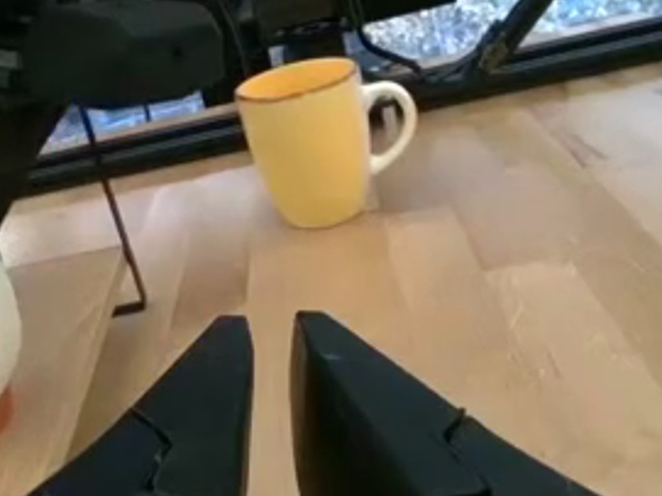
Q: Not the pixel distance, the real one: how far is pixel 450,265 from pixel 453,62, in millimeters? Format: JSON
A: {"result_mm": 329}
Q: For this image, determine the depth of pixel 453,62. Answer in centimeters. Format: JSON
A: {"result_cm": 75.0}
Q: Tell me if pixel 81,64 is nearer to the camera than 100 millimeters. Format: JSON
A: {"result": false}
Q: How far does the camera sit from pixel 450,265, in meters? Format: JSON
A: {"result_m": 0.479}
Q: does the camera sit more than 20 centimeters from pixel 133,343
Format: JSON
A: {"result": true}
